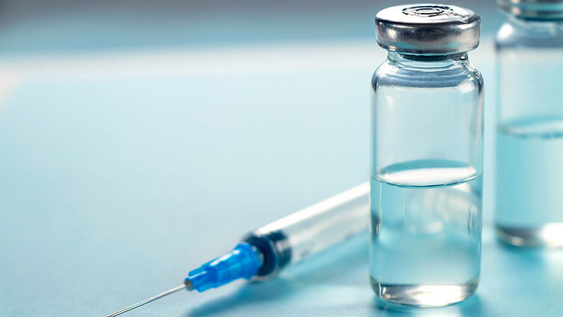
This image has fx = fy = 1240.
Q: Next: overall length of the vial metal cap at pixel (427, 29). (Unit: metres)
A: Around 0.020 m
Q: what is distance of the syringe barrel to the camera
(Unit: metres)
A: Around 0.278 m
Q: The syringe barrel — how wide is it in reality? (Unit: metres)
A: Around 0.010 m
Q: The vial metal cap at pixel (427, 29) is how far from the camera? (Unit: metres)
A: Around 0.232 m
